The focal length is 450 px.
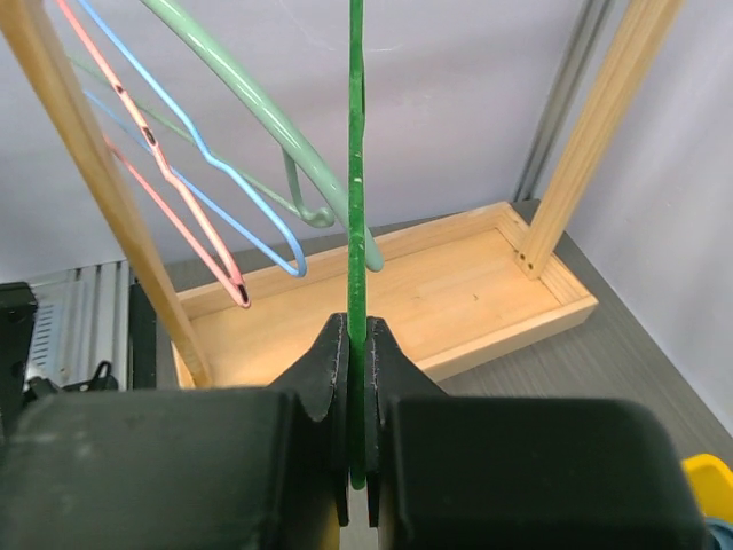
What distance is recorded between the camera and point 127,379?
0.599m

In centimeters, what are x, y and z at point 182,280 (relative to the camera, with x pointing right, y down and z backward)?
(-29.3, 0.9, -70.6)

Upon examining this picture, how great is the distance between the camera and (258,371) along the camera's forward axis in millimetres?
601

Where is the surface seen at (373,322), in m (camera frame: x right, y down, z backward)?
(0.002, 0.014, -0.131)

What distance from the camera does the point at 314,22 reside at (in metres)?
0.535

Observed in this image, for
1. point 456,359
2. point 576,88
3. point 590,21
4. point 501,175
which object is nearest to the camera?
point 456,359

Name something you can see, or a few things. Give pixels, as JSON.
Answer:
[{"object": "bare green hanger", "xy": [356, 138]}]

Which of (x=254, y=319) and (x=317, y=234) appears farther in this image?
(x=317, y=234)

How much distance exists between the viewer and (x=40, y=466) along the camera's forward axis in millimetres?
31

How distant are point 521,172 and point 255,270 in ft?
1.730

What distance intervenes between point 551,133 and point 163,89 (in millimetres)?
610

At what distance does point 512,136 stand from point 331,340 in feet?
2.458

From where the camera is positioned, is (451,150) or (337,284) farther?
(451,150)

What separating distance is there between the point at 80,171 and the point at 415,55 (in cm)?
46.0

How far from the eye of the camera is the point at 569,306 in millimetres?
635

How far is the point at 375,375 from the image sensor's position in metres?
0.096

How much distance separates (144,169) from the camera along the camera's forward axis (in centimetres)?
60.5

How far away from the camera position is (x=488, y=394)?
0.599m
